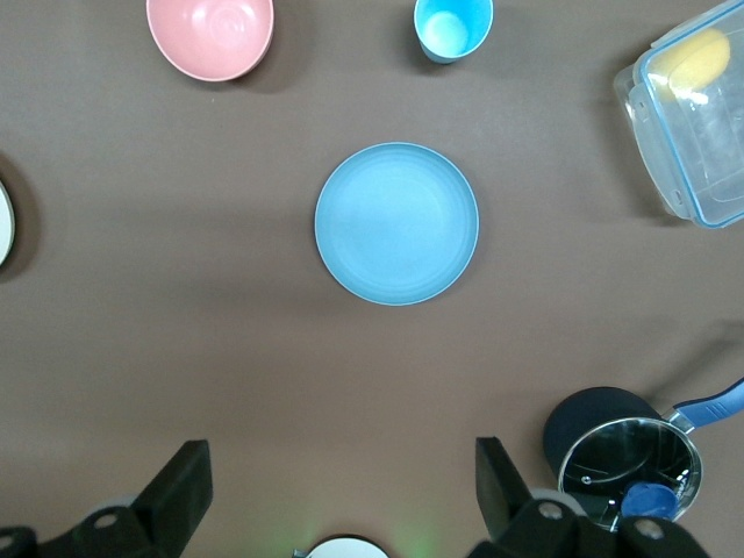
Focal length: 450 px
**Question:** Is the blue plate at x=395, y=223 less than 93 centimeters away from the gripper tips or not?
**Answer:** Yes.

